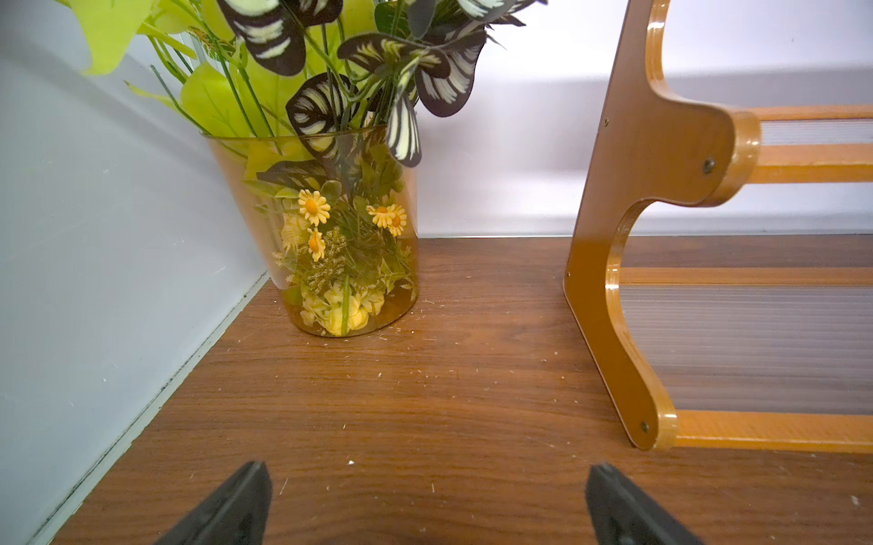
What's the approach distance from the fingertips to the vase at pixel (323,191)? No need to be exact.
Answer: 17 cm
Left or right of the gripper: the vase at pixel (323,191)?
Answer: Left
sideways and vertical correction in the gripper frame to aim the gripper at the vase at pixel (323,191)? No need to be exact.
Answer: 8 cm to the left, 5 cm up
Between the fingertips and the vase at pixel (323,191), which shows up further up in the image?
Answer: The vase at pixel (323,191)
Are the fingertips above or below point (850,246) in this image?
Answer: Below
